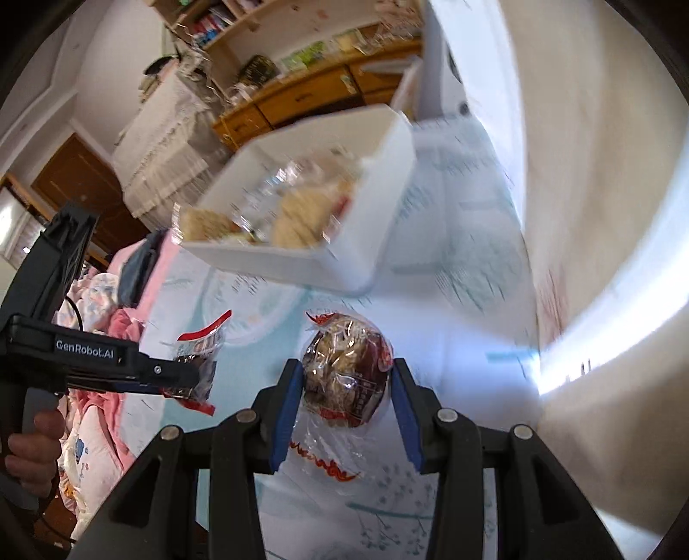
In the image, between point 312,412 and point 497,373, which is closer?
point 312,412

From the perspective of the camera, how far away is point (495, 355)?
0.18 metres

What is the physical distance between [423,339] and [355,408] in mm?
123

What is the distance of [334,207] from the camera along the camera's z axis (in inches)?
8.96

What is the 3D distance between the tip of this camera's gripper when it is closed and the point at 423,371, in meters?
0.09

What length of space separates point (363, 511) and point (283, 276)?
9.15 inches

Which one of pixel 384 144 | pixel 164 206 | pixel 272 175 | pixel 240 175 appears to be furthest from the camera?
pixel 164 206

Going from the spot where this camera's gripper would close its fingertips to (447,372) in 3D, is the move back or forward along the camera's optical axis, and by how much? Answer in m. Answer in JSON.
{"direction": "forward", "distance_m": 0.060}

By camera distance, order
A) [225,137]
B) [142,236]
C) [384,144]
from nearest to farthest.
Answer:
1. [384,144]
2. [225,137]
3. [142,236]

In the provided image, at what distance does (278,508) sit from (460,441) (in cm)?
22.0

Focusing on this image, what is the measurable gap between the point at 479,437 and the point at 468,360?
138mm

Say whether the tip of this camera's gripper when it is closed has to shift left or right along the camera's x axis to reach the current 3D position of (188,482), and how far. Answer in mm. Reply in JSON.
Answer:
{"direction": "left", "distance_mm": 46}

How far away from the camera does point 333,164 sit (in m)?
0.31

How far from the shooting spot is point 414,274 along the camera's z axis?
241 mm

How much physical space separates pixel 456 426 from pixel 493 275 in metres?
0.18

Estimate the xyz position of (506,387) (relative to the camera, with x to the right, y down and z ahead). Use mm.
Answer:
(120, 68, 164)

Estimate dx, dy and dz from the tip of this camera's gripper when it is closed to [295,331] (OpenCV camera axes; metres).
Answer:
(-0.054, -0.001, 0.138)

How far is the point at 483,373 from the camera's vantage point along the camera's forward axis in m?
0.18

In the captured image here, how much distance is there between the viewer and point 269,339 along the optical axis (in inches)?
10.89

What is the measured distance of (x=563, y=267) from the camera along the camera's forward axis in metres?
0.13

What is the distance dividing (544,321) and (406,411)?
164 millimetres

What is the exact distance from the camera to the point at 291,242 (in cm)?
23.7

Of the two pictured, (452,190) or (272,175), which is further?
(272,175)

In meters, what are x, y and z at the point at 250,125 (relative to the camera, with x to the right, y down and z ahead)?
(-0.473, -0.844, 1.034)

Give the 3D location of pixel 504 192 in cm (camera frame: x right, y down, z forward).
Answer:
(17.6, -11.7, 24.0)

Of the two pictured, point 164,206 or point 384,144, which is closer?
point 384,144

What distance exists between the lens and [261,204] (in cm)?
29.6
